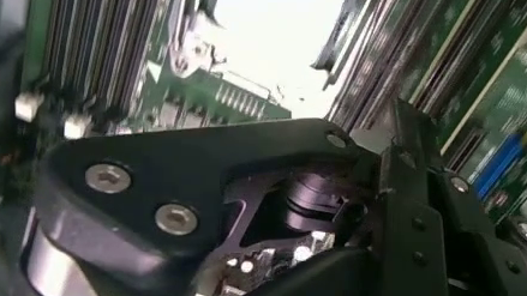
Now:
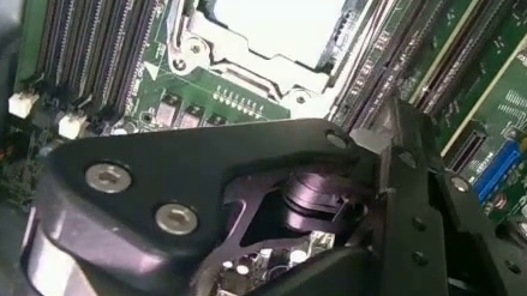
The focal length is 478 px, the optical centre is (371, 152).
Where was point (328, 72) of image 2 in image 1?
[329, 69]
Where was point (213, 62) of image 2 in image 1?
[214, 63]
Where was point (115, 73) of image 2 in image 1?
[119, 75]
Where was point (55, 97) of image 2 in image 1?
[60, 99]
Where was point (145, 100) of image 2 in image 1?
[149, 101]
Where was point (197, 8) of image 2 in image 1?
[198, 10]
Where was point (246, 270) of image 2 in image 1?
[251, 267]
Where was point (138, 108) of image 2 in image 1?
[142, 109]
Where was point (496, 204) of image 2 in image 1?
[496, 201]
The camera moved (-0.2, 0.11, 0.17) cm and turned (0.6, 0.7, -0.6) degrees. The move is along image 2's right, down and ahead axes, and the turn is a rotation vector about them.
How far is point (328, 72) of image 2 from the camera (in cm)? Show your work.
Match in image 1: (329, 69)
Lens distortion: small
Without the rotation = (329, 69) rotated by (-0.6, -0.7, 0.6) degrees = (324, 74)
Shift in x = 324 − 328 = -4 px, too small to triangulate
Depth by eye ≈ 19.2 cm
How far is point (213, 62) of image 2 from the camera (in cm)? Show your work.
Match in image 1: (214, 63)
Lens distortion: small
Without the rotation = (214, 63) rotated by (-0.6, -0.7, 0.6) degrees = (209, 66)
Shift in x = 209 − 213 = -4 px, too small to triangulate
Depth by eye ≈ 19.2 cm
